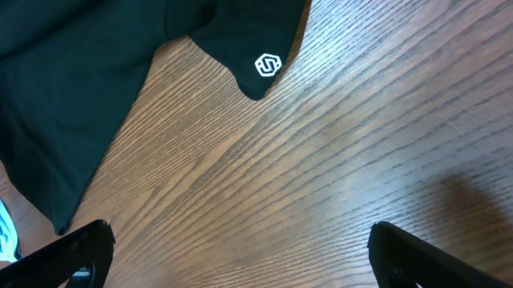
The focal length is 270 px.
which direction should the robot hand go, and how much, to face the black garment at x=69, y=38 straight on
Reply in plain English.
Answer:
The offset is 18.8 centimeters to the left and 4.5 centimeters up.
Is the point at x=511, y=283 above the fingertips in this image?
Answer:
No.
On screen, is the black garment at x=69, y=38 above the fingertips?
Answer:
Yes.
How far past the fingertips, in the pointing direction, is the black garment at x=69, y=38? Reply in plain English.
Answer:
24.0 centimeters or so.
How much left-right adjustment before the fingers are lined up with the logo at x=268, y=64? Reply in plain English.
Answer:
1.9 centimeters to the right.
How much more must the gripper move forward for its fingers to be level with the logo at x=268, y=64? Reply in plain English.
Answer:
12.5 centimeters more.
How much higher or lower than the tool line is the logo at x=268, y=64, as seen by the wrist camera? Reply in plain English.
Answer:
Target offset 3.6 centimeters up.
